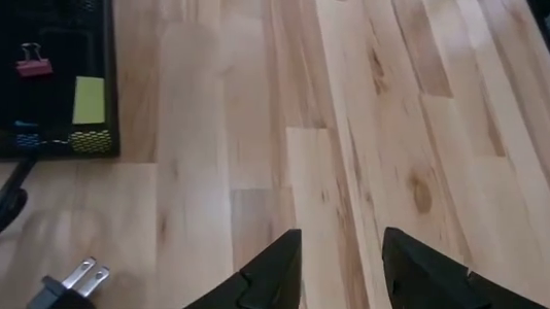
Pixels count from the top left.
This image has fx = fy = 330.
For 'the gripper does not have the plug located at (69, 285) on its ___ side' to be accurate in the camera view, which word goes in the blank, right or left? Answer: Right
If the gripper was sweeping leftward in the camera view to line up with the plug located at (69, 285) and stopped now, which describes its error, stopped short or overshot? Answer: Stopped short
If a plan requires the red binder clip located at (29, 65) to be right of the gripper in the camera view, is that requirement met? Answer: No
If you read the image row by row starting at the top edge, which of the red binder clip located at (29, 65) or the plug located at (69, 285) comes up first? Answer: The red binder clip
